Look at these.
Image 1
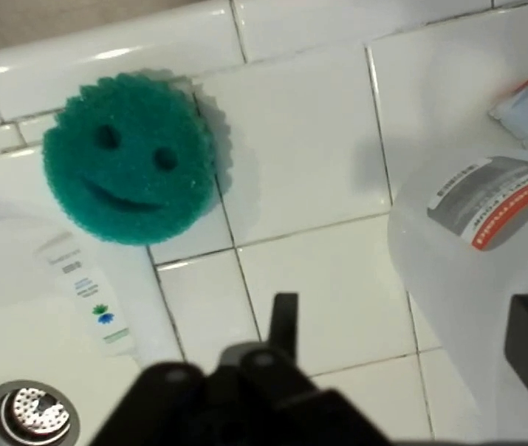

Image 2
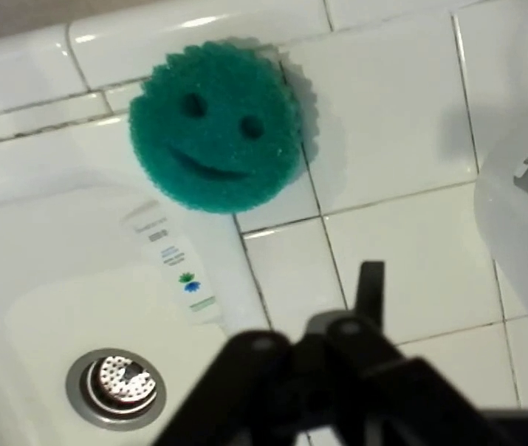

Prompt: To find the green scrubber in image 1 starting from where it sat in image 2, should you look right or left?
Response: Left.

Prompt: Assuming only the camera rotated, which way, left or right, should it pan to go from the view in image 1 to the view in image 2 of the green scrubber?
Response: Left.

